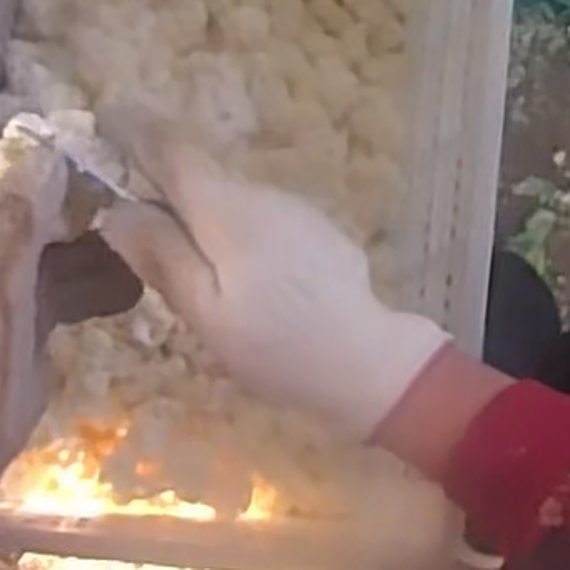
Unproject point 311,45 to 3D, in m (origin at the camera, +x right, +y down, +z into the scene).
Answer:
(0.021, -0.187, 0.891)

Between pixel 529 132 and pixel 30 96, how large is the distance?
0.43 metres

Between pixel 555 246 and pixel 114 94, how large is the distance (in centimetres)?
40.7

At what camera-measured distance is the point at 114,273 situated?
1.727 feet

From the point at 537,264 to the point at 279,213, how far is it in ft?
1.76

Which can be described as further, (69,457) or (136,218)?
(69,457)

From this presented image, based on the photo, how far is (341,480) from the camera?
0.92 meters

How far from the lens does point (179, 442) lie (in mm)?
815

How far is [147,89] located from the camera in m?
0.83

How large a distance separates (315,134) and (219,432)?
0.23 meters

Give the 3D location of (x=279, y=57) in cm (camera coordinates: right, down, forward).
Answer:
(-0.4, -17.2, 86.4)

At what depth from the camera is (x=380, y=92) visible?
0.90 metres

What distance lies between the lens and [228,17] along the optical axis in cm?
87.6

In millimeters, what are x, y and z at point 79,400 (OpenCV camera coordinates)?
(-143, 80, 784)

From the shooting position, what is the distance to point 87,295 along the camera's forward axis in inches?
20.78

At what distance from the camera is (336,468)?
91.1cm

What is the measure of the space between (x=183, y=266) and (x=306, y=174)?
383mm

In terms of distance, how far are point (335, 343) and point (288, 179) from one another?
383 mm

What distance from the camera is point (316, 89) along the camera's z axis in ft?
2.85
